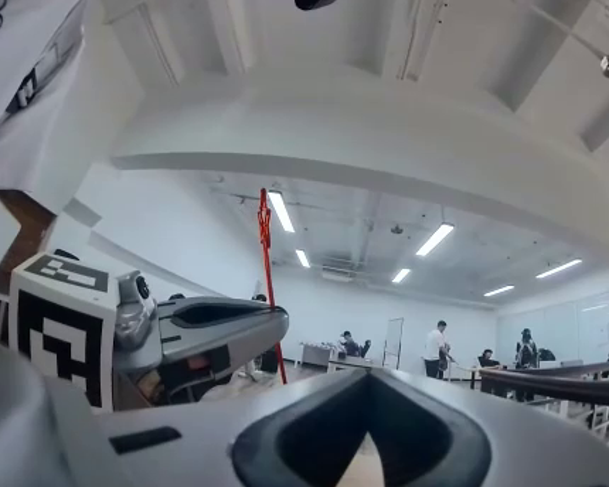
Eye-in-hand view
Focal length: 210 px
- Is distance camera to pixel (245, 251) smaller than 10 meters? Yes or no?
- Yes.
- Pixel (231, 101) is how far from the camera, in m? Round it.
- 1.88 meters.
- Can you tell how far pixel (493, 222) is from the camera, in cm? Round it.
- 311 centimeters.
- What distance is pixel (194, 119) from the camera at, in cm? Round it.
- 187 centimeters.
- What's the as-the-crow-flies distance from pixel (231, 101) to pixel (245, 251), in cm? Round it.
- 412 centimeters.
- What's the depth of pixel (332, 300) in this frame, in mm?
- 5622 millimeters.
